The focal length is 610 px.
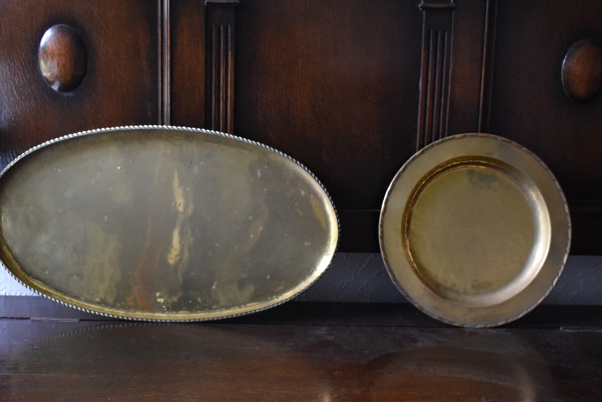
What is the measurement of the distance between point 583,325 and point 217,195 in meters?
0.70

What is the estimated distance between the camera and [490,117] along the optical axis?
43.9 inches

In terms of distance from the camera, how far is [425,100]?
1106mm

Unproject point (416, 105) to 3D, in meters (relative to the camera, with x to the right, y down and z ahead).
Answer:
(0.21, -0.17, 1.11)

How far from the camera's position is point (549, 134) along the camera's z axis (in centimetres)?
112

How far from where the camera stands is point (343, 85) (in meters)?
1.10

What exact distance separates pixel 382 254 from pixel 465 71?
36 cm

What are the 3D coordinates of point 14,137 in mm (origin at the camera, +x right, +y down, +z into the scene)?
(-524, -116, 1101)

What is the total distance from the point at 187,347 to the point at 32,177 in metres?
0.40

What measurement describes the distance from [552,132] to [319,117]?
43cm

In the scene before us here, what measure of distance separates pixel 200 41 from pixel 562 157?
2.26ft

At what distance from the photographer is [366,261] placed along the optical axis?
1228 mm

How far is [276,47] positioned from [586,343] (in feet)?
2.41

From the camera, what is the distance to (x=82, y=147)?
1.04m

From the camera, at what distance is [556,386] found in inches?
35.3

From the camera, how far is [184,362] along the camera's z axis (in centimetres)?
93

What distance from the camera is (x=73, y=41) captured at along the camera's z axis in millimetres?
1059

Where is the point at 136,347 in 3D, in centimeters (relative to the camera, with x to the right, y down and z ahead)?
(-27, 24, 97)
